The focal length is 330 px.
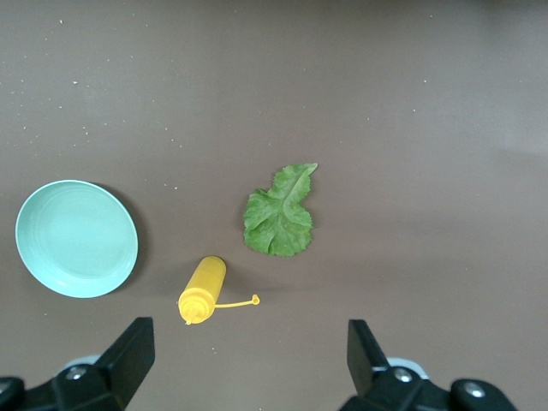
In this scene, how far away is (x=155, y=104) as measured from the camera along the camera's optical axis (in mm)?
519

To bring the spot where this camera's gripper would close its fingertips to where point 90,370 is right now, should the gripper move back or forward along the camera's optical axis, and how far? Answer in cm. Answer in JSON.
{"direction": "back", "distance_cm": 5.3}

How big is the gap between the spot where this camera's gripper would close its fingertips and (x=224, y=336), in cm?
46.8

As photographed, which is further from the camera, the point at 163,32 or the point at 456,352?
the point at 456,352

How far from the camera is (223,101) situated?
518 millimetres

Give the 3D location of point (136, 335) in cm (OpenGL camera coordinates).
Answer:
(-5.6, -5.1, -13.1)

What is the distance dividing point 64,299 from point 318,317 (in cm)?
44.9

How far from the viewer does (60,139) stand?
52.9 cm

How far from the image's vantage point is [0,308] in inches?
22.98

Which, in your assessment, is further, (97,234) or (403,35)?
(97,234)

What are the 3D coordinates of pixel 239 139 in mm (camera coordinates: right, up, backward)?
(-59, 107, -529)

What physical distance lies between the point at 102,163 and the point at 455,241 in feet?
1.968

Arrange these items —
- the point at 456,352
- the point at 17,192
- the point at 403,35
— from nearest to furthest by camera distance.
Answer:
the point at 403,35
the point at 17,192
the point at 456,352

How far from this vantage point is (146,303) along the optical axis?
1.905ft

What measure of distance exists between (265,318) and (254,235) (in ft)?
0.517

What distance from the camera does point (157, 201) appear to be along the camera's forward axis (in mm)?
547

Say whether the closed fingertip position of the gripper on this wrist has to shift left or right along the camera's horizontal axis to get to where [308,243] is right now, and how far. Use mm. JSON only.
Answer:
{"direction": "right", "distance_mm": 65}

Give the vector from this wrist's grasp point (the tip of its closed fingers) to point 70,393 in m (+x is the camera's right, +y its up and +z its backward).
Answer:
(-0.050, 0.005, 0.068)

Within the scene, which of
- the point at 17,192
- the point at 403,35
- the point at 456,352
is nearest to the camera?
the point at 403,35

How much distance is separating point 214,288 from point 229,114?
26.6cm

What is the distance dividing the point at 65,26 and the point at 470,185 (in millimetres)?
684

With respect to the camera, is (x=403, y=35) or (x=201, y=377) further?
(x=201, y=377)

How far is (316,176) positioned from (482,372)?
47.6cm

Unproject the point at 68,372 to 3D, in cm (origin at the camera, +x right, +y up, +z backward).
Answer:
(-6.6, -5.3, -10.5)

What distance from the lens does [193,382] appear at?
609mm

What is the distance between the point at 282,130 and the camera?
0.526m

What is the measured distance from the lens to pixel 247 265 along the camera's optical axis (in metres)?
0.567
